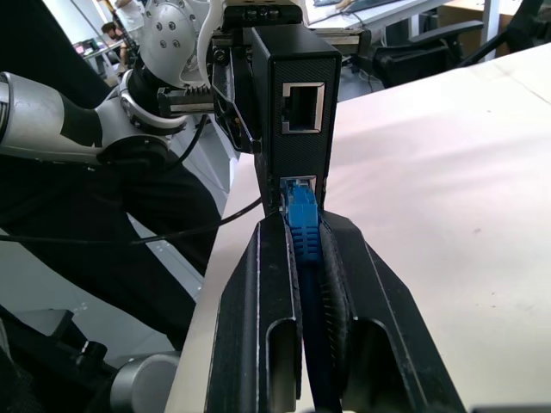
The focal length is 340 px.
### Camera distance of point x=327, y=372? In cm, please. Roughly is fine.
7

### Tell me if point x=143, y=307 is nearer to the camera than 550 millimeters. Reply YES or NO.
NO

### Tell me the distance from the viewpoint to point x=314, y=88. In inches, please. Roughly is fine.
4

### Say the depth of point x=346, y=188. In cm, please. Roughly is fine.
38

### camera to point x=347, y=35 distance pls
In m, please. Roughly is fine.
0.14

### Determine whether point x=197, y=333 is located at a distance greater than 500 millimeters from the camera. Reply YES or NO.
NO

